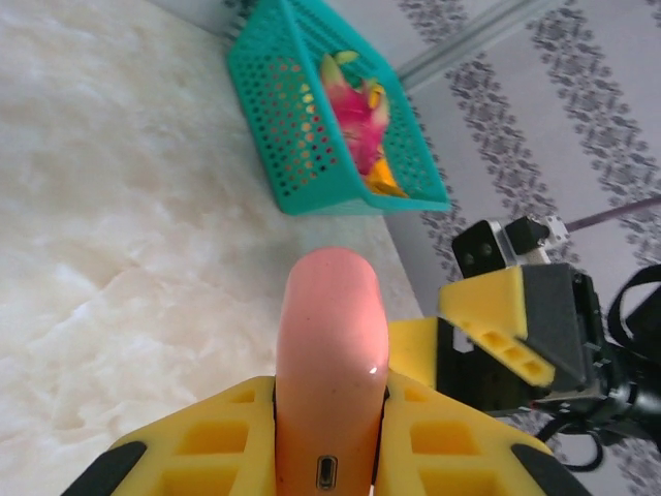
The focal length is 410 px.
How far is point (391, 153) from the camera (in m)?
0.66
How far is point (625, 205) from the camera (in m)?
0.58
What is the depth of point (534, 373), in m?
0.19
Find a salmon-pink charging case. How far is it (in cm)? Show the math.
Pixel: (331, 332)
Endpoints: (276, 371), (387, 371)
Apparent span = 387 − 276 = 111 px
Real span ≈ 2.0 cm
Distance = focal length × real span ÷ apparent span = 410 × 2.0 ÷ 111 = 7.4 cm
